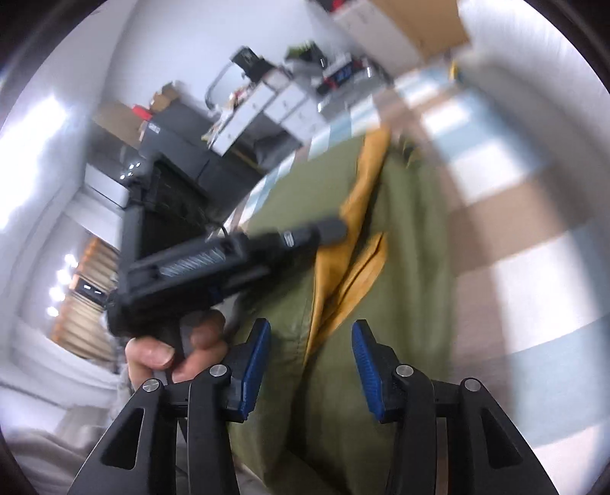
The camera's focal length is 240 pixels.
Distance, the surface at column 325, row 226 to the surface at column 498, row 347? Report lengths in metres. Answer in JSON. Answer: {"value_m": 0.140}
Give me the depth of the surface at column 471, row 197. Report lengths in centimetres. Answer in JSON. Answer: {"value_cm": 16.1}
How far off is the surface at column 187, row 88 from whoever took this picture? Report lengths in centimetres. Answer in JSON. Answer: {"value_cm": 157.2}
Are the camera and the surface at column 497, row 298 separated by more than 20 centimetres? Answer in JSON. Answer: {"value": false}
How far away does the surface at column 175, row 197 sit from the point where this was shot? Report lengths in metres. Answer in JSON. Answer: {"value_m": 0.149}
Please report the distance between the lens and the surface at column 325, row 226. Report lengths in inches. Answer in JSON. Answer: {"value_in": 6.2}
